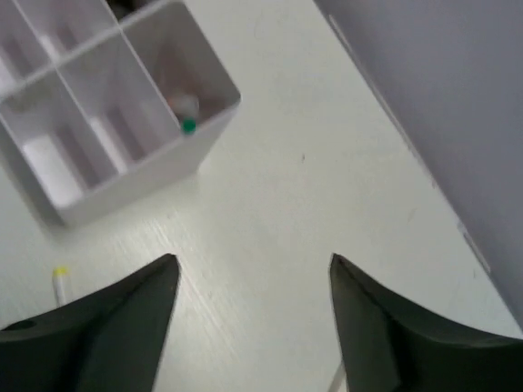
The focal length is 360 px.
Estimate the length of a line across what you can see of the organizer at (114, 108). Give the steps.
True span ≈ 17.7 cm
Edges: (9, 133), (194, 20)
Span in the image = sqrt((194 - 9)^2 + (133 - 20)^2) = 217 px
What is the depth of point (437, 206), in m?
0.512
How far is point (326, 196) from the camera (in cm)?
43.9
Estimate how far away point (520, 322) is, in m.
0.545
